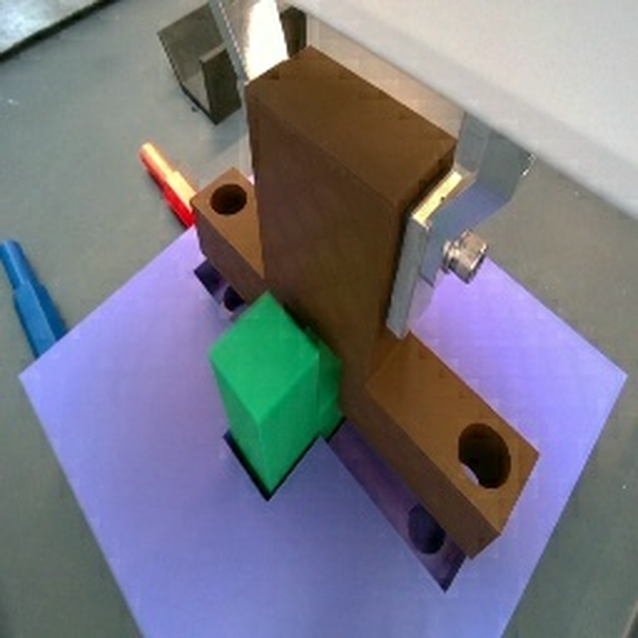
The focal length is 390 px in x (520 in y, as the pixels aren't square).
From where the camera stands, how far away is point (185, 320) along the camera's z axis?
221mm

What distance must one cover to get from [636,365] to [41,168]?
496 mm

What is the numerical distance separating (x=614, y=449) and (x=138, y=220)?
367 millimetres

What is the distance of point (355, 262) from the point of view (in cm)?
12.6

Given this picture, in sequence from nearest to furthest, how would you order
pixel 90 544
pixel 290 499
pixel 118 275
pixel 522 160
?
pixel 522 160, pixel 290 499, pixel 90 544, pixel 118 275

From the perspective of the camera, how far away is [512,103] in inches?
2.49

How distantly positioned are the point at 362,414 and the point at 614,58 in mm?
133

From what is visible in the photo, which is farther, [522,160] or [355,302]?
[355,302]

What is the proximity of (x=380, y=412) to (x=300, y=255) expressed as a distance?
0.057 metres

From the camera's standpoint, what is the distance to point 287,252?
0.510ft

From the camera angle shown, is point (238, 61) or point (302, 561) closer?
point (238, 61)

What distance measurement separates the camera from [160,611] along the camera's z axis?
0.532 feet

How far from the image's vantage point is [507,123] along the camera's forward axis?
0.065 meters

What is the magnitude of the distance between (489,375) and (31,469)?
0.905ft

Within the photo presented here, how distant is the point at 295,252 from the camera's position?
5.94 inches

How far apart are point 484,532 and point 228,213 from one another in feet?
0.571

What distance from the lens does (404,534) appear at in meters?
0.194

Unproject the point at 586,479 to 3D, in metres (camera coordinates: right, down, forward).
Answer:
(0.167, 0.072, 0.234)

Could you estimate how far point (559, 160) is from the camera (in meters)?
0.062

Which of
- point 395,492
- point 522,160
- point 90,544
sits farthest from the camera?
point 90,544

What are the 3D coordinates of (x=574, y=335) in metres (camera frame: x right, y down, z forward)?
(0.145, 0.006, 0.214)

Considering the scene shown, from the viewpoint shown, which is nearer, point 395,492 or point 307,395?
point 307,395

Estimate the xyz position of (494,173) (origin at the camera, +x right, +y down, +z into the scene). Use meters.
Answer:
(0.043, -0.026, 0.092)
